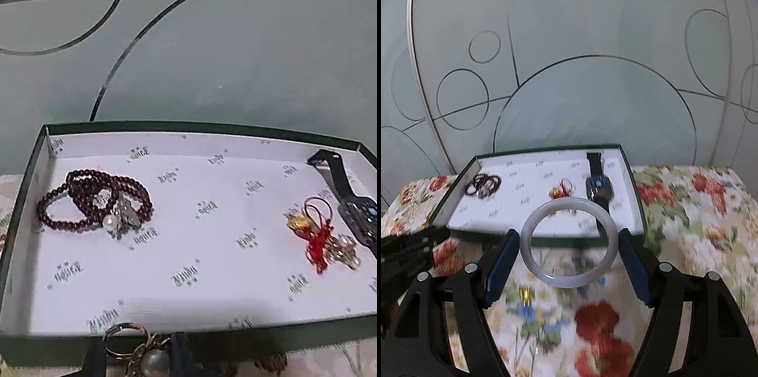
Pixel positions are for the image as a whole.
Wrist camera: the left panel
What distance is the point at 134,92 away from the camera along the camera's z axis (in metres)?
0.30

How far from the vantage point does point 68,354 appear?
13.5 centimetres

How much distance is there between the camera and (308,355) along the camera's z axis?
0.17m

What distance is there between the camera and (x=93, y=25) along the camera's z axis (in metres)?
0.26

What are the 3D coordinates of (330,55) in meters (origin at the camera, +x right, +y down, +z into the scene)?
(0.143, -0.137, 0.310)

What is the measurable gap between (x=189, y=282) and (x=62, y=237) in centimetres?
8.8

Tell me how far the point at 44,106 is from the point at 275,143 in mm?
217

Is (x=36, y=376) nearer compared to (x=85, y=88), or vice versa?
(x=36, y=376)

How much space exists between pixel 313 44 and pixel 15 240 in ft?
0.99

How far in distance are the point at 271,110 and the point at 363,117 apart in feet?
0.39

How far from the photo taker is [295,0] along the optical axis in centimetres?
27.3

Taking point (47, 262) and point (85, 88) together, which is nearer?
point (47, 262)

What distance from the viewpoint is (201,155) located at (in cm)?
32.5

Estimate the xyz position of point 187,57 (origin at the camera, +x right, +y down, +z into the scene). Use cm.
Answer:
(0.2, -11.6, 29.2)

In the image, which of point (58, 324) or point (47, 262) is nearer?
point (58, 324)

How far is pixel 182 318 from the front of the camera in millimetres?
181

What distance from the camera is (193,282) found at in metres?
0.20
